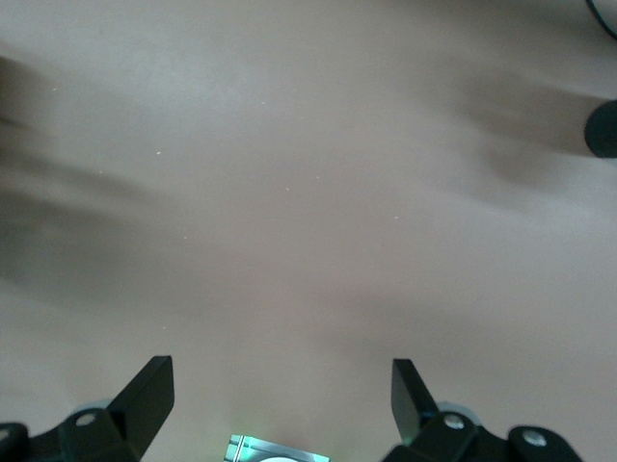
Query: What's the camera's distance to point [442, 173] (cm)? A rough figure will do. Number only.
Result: 63
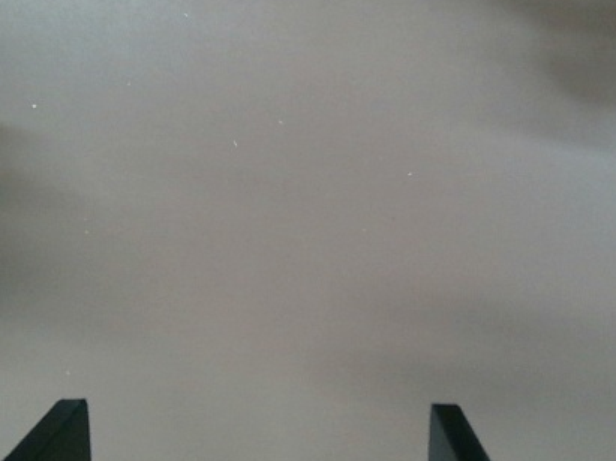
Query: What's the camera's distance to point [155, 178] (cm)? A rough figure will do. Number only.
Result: 63
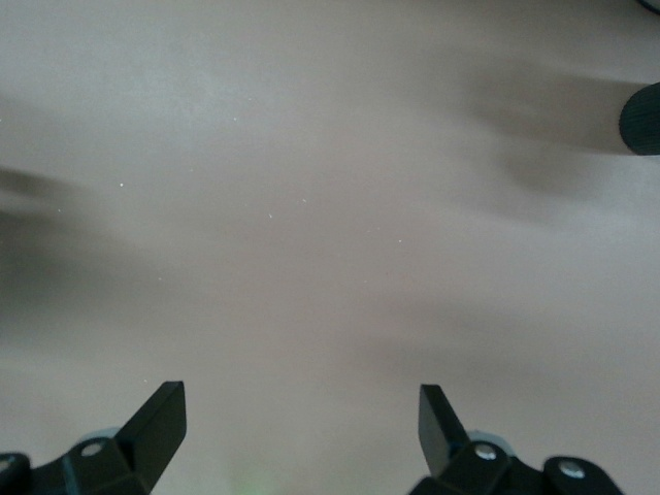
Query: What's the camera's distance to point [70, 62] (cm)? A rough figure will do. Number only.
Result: 55
